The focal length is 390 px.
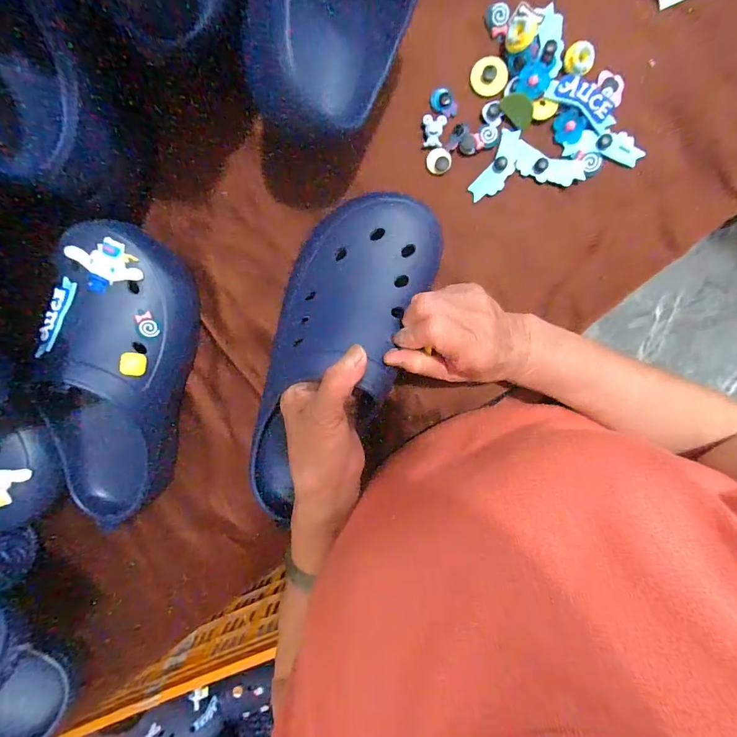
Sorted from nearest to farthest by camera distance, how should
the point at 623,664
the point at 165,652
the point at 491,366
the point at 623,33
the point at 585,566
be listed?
the point at 623,664 < the point at 585,566 < the point at 491,366 < the point at 623,33 < the point at 165,652

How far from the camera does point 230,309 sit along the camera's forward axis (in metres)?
0.367

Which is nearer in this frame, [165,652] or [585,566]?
[585,566]

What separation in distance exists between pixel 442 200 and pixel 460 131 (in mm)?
56

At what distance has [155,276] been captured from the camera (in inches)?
12.97

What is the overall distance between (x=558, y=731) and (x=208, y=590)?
85.0cm

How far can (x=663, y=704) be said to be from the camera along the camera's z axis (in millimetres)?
137

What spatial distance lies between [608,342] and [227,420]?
3.012 ft

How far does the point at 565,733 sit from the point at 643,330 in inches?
39.64

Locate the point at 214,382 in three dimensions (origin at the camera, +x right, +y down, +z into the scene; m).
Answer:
(-0.148, 0.013, 0.379)

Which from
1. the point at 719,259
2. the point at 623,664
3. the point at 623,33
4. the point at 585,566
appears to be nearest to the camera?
the point at 623,664

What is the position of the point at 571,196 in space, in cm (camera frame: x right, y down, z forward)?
(17.3, -14.7, 33.6)

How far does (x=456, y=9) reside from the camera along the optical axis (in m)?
0.326

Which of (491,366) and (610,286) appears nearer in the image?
(491,366)

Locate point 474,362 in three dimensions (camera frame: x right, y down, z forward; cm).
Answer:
(7.0, -0.4, 26.1)

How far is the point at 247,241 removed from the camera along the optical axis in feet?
1.192

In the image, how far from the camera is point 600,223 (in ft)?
1.101

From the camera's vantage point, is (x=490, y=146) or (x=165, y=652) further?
(x=165, y=652)

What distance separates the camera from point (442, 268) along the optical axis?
0.347 metres

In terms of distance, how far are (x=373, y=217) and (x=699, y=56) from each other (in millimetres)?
302

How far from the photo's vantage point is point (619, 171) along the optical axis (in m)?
0.329

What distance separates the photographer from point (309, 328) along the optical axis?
0.302 m

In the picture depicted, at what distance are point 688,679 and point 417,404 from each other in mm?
242
